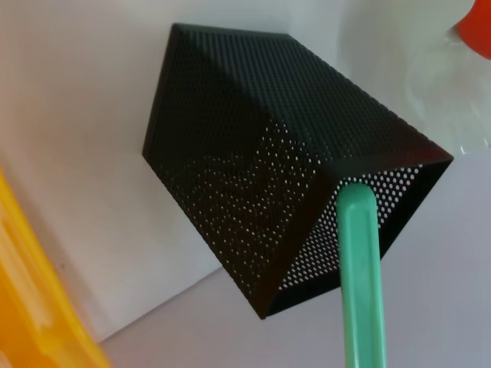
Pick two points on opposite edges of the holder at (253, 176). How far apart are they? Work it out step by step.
Real size ~ 10.0 cm
Edges: (204, 240), (332, 67)
Apparent size = sqrt((332 - 204)**2 + (240 - 67)**2) = 215 px
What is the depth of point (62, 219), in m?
0.238
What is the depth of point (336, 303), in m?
0.340
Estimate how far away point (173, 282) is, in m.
0.338
